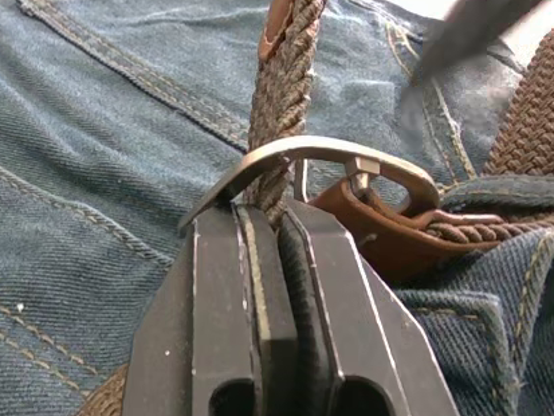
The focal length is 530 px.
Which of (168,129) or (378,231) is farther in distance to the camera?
(168,129)

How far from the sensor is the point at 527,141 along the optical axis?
0.163 metres

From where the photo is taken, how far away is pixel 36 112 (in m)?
0.178

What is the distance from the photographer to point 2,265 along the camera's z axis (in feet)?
0.425

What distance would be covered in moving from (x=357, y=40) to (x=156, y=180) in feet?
0.487

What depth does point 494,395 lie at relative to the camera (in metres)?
0.090

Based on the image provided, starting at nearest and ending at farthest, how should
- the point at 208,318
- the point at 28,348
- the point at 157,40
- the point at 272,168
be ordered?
the point at 208,318, the point at 272,168, the point at 28,348, the point at 157,40

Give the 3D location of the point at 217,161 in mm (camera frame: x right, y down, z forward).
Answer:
(-21, -16, 183)

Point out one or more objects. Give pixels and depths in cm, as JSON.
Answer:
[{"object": "braided belt", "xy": [286, 69], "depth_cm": 10.4}]

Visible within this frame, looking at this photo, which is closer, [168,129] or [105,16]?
[168,129]

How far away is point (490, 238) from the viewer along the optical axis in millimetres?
110

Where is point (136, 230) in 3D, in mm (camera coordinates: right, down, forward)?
(-41, 6, 150)

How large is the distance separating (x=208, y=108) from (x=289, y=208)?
0.130 meters

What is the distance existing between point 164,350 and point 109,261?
0.280ft

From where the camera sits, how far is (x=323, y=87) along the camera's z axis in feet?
0.751

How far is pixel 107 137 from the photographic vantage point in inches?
7.07

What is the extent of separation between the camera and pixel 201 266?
68mm
